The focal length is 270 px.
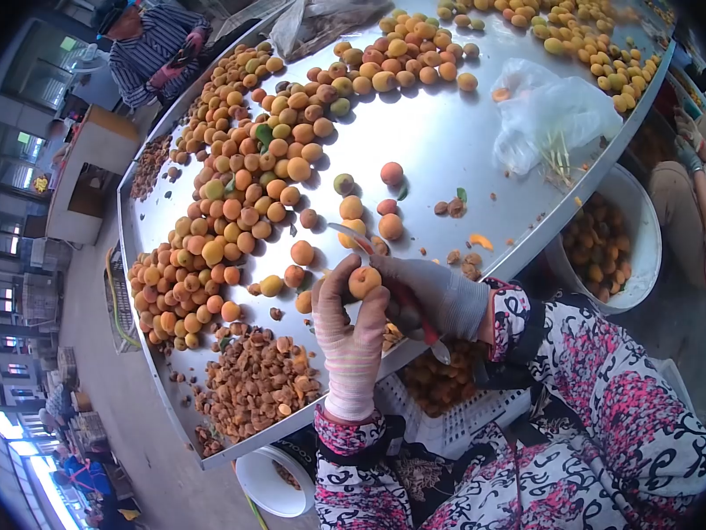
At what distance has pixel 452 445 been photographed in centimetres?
46.9

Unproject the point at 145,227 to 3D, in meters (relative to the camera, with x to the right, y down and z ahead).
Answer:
(-0.678, -0.127, 0.689)

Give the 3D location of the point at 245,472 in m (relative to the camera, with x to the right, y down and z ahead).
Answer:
(-0.349, 0.661, 0.626)

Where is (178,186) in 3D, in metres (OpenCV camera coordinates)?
(-0.517, -0.235, 0.655)

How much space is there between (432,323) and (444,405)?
0.545m

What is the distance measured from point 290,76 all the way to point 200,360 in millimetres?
729

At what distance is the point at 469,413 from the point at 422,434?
13.0 cm

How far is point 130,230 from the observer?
0.720 metres

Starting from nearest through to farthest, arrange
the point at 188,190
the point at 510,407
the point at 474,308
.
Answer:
the point at 474,308 → the point at 510,407 → the point at 188,190

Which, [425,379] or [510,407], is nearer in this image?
[510,407]

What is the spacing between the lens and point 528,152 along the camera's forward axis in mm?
348

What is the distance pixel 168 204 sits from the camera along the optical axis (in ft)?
2.155

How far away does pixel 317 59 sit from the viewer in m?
0.554

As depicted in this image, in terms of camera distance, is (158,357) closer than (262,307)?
No

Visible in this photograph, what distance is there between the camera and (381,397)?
0.552 m

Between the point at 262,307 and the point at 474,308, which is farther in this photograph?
the point at 262,307

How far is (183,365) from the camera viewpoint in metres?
0.543

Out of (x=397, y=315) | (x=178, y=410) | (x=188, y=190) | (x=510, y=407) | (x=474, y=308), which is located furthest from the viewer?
(x=188, y=190)

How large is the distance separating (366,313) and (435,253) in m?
0.194

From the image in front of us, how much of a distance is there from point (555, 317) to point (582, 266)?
37.0 cm

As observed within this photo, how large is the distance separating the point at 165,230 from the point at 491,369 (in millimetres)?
828

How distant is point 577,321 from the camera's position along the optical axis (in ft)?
0.679

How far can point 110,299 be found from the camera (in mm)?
1064
